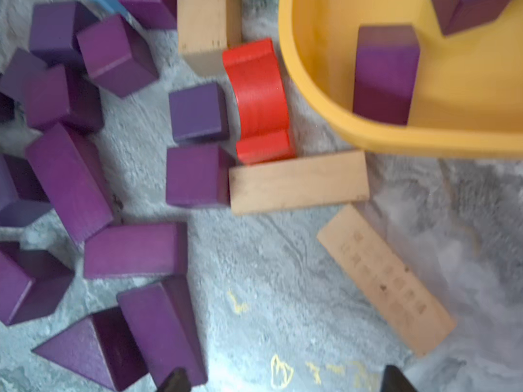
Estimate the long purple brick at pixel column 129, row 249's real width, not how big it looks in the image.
About 2.7 cm.
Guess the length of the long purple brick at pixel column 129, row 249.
About 6.2 cm.
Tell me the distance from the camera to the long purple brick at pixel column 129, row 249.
About 18.8 cm.
